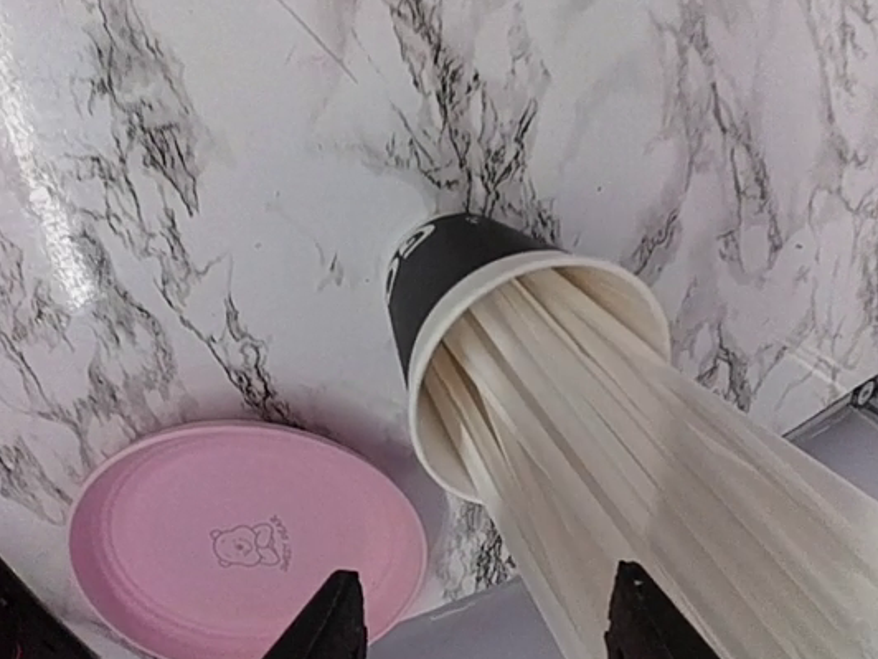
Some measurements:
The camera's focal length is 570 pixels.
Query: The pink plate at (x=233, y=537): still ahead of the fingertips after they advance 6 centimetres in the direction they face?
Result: Yep.
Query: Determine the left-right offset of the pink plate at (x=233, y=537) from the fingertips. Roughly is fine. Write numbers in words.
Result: Fourteen centimetres to the left.
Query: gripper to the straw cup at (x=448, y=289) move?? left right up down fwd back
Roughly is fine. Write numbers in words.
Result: One centimetre to the left, two centimetres up, nine centimetres forward.
